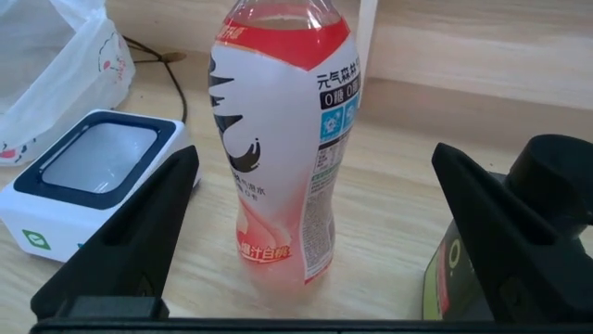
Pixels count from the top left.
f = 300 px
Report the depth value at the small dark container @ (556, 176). 11.0 centimeters
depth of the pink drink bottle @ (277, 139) 11.5 centimeters
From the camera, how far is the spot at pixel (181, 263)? 24.7 centimeters
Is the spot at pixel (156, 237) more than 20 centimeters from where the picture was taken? no
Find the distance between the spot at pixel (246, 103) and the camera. 10.8 centimeters
